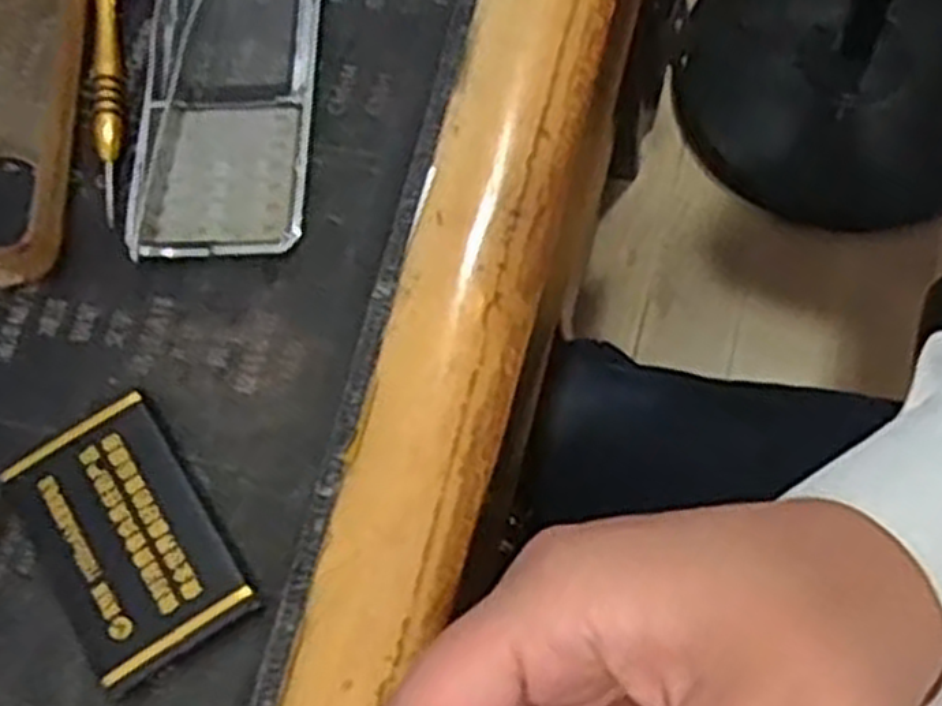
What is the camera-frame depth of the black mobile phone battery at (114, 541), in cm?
31.4
